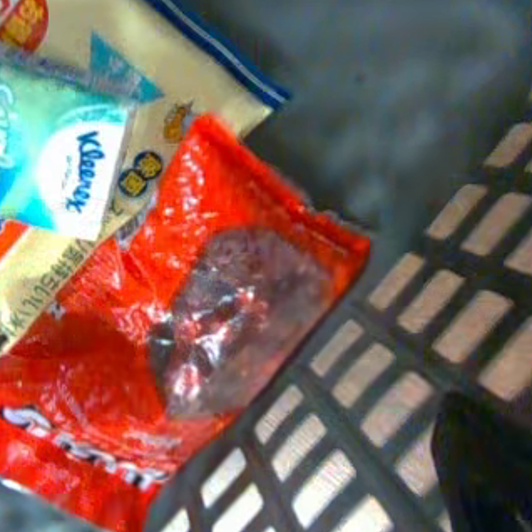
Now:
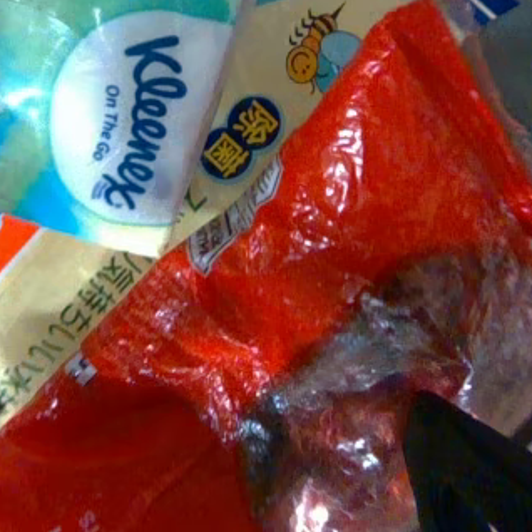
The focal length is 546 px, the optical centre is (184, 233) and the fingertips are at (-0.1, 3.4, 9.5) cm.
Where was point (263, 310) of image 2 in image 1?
[156, 269]
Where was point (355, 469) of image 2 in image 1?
[210, 356]
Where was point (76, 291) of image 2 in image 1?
[49, 265]
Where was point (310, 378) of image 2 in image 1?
[183, 307]
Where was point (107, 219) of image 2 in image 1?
[67, 219]
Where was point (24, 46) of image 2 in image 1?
[25, 135]
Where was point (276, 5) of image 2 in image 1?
[156, 102]
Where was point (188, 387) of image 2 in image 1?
[120, 315]
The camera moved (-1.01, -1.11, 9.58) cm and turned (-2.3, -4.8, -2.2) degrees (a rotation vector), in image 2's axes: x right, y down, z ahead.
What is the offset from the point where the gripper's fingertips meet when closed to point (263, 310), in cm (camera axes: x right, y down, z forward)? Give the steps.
In image 1: (156, 269)
Lens distortion: small
Without the rotation = (156, 269) rotated by (2.3, 4.8, 2.2) degrees = (201, 247)
Disparity in y = 247 - 310 = -63 px
Pixels from centre = 247 - 233 = 14 px
Depth = (focal length * move down - pixels from centre * move ahead) / disparity = (546 * (-1.11) - 14 * 9.58) / (-63) = (-606.06 - 134.12) / (-63) = -740.18 / (-63) = 11.7 cm
Right of the camera = (x - centre x) * depth / focal length = (263 - 184) * 11.7 / 546 = 1.7 cm
Down from the camera = (y - centre y) * depth / focal length = (310 - 233) * 11.7 / 546 = 1.6 cm
From the fingertips = (right, down, depth) - fingertips = (1.7, 1.6, 11.7) - (-0.1, 3.4, 9.5) = (1.8, -1.8, 2.2) cm
Between the fingers? no
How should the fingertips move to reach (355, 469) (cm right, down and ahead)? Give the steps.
In image 1: (210, 356)
Lens distortion: small
Without the rotation = (210, 356) rotated by (2.3, 4.8, 2.2) degrees = (251, 336)
Disparity in y = 336 - 469 = -133 px
Pixels from centre = 336 - 233 = 103 px
Depth = (focal length * move down - pixels from centre * move ahead) / disparity = (546 * (-1.11) - 103 * 9.58) / (-133) = (-606.06 - 986.74) / (-133) = -1592.8 / (-133) = 12.0 cm
Right of the camera = (x - centre x) * depth / focal length = (355 - 184) * 12.0 / 546 = 3.8 cm
Down from the camera = (y - centre y) * depth / focal length = (469 - 233) * 12.0 / 546 = 5.2 cm
From the fingertips = (right, down, depth) - fingertips = (3.8, 5.2, 12.0) - (-0.1, 3.4, 9.5) = (3.9, 1.8, 2.5) cm
Between the fingers? no
